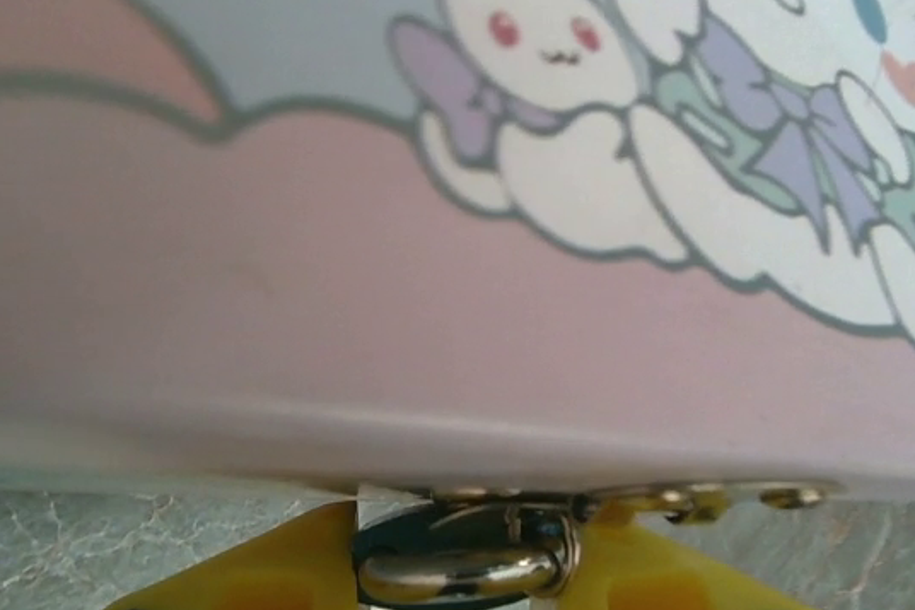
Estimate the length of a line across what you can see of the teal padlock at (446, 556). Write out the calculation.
Physical span ≈ 2.3 cm
Endpoints: (354, 556), (579, 556)
Span in the image = 579 - 354 = 225 px
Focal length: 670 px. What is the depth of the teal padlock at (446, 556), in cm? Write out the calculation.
Distance = focal length × physical span / span in the image = 670 × 2.3 / 225 = 6.8 cm
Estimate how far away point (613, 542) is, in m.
0.078
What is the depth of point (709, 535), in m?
0.198
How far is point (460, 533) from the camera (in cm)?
6.6
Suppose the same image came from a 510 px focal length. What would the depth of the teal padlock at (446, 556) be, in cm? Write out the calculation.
Distance = focal length × physical span / span in the image = 510 × 2.3 / 225 = 5.2 cm
